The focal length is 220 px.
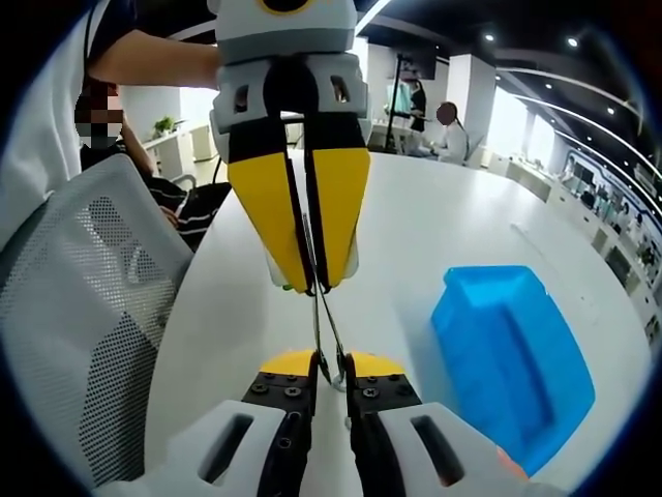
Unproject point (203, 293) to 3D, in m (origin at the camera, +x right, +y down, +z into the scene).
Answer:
(-0.125, 0.038, 0.181)

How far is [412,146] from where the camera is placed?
2.185 meters

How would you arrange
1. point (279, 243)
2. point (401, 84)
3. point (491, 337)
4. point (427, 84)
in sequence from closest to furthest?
point (279, 243) < point (491, 337) < point (401, 84) < point (427, 84)

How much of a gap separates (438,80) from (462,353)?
460.6 centimetres

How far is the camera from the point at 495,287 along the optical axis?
166mm

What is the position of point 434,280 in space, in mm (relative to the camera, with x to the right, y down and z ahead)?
(109, 29, 217)

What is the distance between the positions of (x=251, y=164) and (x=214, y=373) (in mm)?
143

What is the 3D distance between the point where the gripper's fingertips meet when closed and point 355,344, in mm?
35

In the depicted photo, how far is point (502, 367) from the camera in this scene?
0.129 m

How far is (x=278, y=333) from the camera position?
0.159 m

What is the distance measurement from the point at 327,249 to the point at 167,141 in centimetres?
343.4

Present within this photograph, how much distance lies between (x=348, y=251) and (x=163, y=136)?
3727mm

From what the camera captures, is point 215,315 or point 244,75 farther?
point 215,315

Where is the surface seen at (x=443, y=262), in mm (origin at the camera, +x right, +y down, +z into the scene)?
(133, 11, 242)

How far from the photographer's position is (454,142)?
5.486 feet

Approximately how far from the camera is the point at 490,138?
3.015 meters

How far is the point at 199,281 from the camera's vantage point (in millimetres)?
192

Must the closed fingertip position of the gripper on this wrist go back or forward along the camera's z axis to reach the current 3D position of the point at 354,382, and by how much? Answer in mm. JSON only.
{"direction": "back", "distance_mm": 48}

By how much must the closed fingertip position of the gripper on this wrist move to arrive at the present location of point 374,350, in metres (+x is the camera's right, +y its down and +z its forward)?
(0.028, 0.012, 0.027)

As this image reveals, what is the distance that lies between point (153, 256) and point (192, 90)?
15.222 ft

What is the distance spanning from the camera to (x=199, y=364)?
0.414ft

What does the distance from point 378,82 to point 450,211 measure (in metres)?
3.970

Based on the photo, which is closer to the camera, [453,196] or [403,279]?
[403,279]

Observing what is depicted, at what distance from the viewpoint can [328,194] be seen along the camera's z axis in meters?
0.070

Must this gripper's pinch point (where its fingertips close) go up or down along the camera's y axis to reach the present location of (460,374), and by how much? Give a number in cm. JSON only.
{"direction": "down", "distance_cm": 2.5}

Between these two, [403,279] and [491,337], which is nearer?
[491,337]

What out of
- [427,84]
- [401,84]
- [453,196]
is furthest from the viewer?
[427,84]
